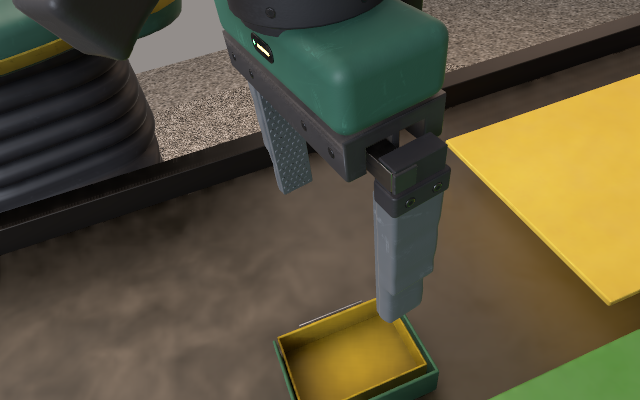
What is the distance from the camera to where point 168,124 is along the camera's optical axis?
7.623ft

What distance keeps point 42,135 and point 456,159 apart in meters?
0.608

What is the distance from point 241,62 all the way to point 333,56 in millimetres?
91

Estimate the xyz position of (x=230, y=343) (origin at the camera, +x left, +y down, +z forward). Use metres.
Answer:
(0.096, 0.155, 0.478)

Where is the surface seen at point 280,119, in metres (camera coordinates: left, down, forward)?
(0.024, -0.050, 0.274)

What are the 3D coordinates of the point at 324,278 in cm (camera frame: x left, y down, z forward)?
(-0.5, 9.3, 52.3)

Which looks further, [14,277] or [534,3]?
[534,3]

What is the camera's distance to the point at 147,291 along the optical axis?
54.0 centimetres

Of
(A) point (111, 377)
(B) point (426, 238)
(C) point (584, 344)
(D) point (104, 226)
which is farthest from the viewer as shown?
(D) point (104, 226)

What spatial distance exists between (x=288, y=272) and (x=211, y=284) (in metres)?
0.094

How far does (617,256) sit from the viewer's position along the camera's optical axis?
43.4cm

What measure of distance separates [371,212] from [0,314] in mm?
478

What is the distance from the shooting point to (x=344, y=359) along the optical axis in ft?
1.456

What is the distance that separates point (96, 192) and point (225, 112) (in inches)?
70.28

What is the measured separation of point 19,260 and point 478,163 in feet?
2.040

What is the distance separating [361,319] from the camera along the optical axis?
18.49 inches

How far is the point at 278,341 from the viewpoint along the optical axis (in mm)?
435

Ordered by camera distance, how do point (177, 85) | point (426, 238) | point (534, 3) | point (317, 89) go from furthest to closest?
point (534, 3) → point (177, 85) → point (426, 238) → point (317, 89)

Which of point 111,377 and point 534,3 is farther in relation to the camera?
point 534,3

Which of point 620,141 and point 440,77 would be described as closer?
point 440,77

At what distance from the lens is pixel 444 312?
474 millimetres

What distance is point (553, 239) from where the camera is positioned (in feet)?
1.501

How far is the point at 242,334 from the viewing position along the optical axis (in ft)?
1.587
